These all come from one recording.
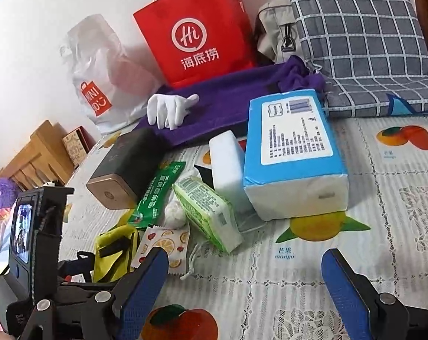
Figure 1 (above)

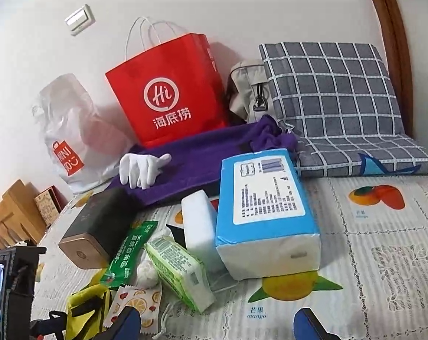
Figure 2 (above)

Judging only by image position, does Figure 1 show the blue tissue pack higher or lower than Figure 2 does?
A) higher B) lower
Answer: A) higher
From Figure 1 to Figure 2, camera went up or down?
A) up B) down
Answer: A) up
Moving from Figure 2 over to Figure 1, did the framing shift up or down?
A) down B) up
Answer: A) down
